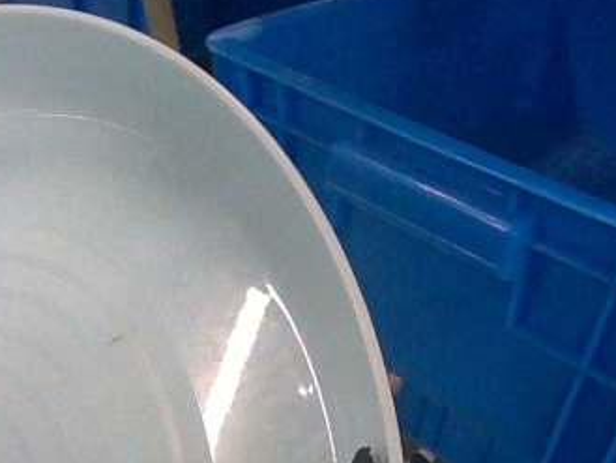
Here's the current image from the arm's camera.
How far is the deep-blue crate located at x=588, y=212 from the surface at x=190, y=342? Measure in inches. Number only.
8.6

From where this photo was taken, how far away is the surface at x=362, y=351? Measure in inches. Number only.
3.4

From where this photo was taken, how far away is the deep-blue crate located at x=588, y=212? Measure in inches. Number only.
11.5

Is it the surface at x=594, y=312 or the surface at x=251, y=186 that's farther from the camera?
surface at x=594, y=312

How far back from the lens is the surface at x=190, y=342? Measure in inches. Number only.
4.7

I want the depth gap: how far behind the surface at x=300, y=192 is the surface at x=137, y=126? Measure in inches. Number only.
1.2

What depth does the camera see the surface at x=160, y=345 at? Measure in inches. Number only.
4.8

